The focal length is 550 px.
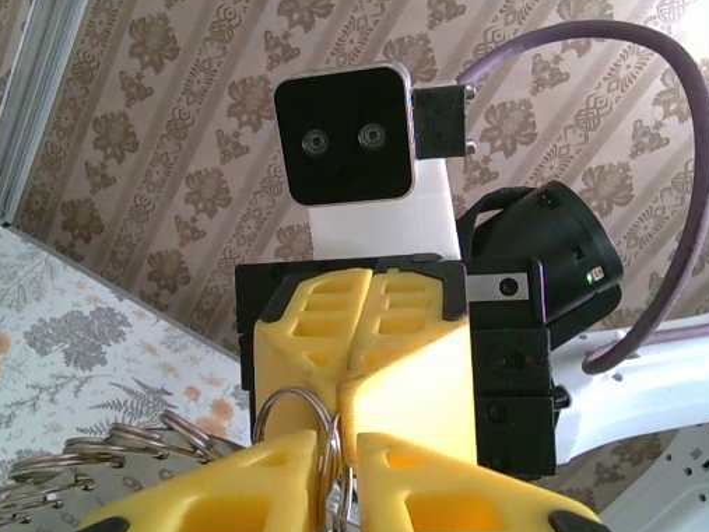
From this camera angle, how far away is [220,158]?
69.6 cm

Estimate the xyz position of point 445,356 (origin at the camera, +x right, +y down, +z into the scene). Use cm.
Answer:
(1.8, 1.8, 11.3)

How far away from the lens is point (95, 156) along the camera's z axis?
0.711 meters

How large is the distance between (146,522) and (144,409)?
1.844 feet

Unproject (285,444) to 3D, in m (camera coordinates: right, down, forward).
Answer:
(-0.011, 0.027, 0.083)

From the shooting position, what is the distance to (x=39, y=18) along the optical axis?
0.624m

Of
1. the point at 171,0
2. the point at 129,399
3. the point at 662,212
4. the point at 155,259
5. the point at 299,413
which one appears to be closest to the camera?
the point at 299,413

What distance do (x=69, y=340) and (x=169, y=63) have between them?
351 millimetres

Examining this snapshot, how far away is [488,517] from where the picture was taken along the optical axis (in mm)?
68

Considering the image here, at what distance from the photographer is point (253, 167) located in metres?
0.696

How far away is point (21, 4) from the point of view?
59.6cm

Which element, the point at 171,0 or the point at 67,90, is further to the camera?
the point at 67,90

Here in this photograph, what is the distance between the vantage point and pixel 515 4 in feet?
1.973

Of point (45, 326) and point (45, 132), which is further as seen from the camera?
point (45, 132)

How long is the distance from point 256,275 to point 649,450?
31.97 inches

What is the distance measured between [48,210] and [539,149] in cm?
66.6

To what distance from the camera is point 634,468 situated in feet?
2.674
